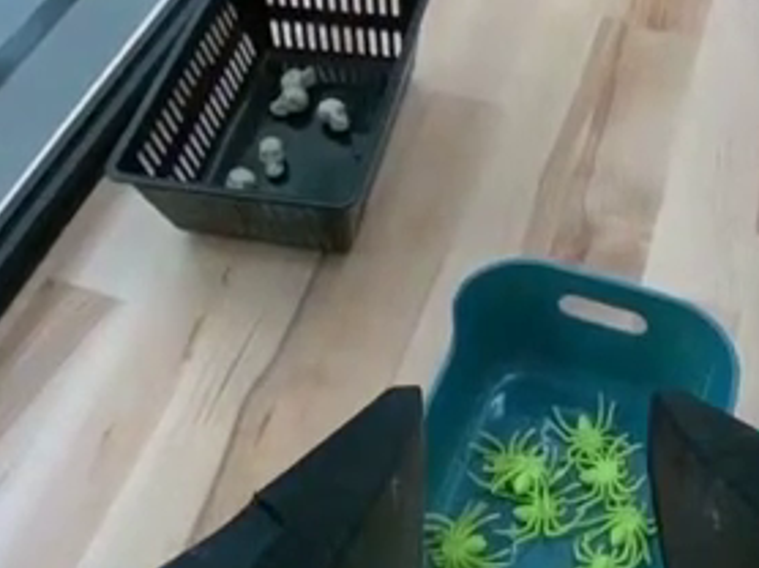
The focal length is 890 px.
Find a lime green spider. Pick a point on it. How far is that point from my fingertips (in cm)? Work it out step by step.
Where the fingertips would meet: pixel (540, 427), depth ≈ 11.0 cm
Lime green spider: pixel (514, 473), depth ≈ 33.1 cm
Forward = object depth - fingertip depth = 33.1 - 11.0 = 22.1 cm
Right of the fingertips ≈ 1.1 cm
Down from the fingertips ≈ 5.6 cm
Total distance = sqrt(forward^2 + right^2 + down^2) = sqrt(22.1^2 + 1.1^2 + 5.6^2) = 22.8 cm
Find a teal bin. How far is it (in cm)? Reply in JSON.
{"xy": [569, 337], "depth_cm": 34.6}
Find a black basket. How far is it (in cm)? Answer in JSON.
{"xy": [315, 17], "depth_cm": 46.7}
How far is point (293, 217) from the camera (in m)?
0.376
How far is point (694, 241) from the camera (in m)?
0.402
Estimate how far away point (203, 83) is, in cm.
43.5
